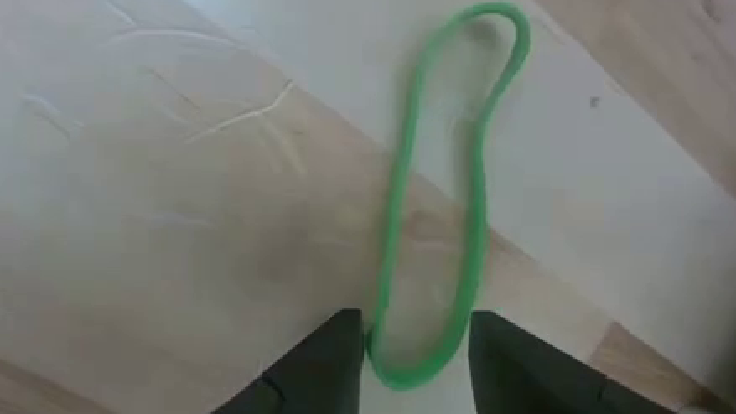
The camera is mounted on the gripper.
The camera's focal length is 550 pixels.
Q1. How far away from the viewer does the surface at (708, 69) sit? Answer in centimetres. Format: JSON
A1. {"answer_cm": 13.1}

Q2. Depth reading at the surface at (220, 248)? Answer in centimetres. Format: JSON
A2. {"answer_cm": 10.0}

Q3. Which is closer: the surface at (716, 361), the surface at (248, 39)? Format: JSON
A3. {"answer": "surface at (248, 39)"}

Q4. How far apart, point to point, are the surface at (414, 165) and the surface at (708, 69)? Answer in centimetres. Format: JSON
A4. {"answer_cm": 7.9}

Q5. For this image, determine the depth of the surface at (414, 165). Answer in centimetres. Format: JSON
A5. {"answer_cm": 11.0}

Q6. What depth does the camera see the surface at (37, 299) at? Answer in centimetres. Format: JSON
A6. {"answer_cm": 9.1}

Q7. Find the distance between the surface at (29, 24) and the surface at (220, 248). Answer in centimetres. Format: JSON
A7. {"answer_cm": 4.7}

